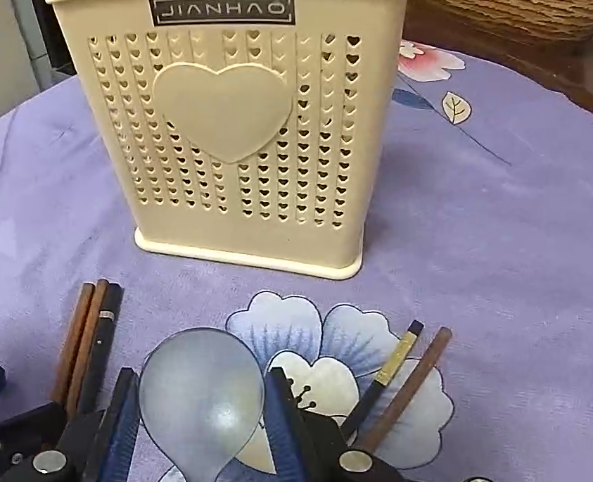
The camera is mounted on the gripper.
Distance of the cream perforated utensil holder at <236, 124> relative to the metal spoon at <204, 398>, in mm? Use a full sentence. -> distance from the metal spoon at <204, 398> to the cream perforated utensil holder at <236, 124> is roughly 110 millimetres
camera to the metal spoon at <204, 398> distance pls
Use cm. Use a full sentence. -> The metal spoon at <204, 398> has a depth from the camera of 11.6 centimetres.
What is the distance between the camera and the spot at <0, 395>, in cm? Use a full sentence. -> From where the picture was taken, the spot at <0, 395> is about 17.0 centimetres away.
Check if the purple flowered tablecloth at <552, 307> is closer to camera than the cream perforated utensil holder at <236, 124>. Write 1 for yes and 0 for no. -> 0
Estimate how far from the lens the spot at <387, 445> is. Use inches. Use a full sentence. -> The camera sees the spot at <387, 445> at a depth of 6.8 inches.
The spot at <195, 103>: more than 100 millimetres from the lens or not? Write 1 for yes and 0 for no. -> 1
